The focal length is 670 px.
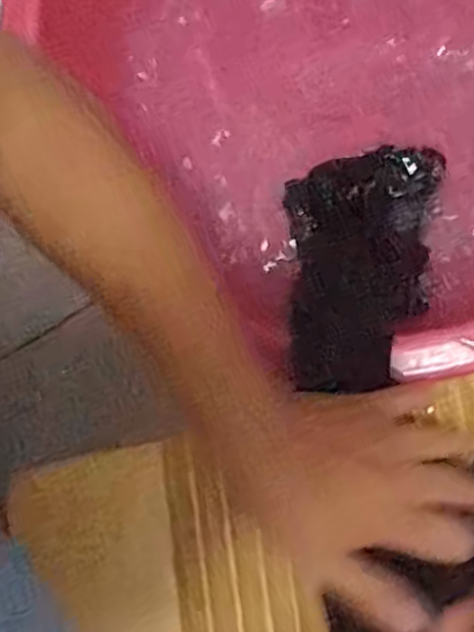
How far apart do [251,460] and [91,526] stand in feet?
0.340

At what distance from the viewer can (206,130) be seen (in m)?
0.587

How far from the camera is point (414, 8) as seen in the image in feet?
1.784

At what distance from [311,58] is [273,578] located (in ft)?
1.354

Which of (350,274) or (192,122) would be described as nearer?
(350,274)

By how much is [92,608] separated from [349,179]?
1.106 feet

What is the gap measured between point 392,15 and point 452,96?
0.093m

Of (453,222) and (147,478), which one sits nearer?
(147,478)

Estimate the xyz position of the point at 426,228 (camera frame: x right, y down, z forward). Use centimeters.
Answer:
(15.3, -7.0, 51.5)

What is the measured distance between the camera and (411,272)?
512 mm

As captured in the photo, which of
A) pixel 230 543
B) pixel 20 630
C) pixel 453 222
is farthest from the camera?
pixel 453 222

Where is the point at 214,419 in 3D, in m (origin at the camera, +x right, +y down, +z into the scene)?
(-0.009, 0.051, 0.379)

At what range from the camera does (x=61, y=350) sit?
2.082ft

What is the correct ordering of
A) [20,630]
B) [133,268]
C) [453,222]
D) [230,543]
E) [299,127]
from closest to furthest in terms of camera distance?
1. [20,630]
2. [133,268]
3. [230,543]
4. [453,222]
5. [299,127]

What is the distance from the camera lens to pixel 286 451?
37.4 cm

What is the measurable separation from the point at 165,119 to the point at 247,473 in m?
0.332

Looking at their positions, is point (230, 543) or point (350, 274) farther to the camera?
point (350, 274)

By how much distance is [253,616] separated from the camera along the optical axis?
0.416 metres

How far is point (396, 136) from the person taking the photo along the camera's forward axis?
56.4 centimetres

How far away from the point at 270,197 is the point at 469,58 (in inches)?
8.50

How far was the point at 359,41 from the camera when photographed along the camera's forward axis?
0.562 meters

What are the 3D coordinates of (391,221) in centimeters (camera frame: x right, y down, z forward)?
(12.6, -7.7, 52.6)

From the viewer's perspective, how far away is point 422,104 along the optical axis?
553 millimetres
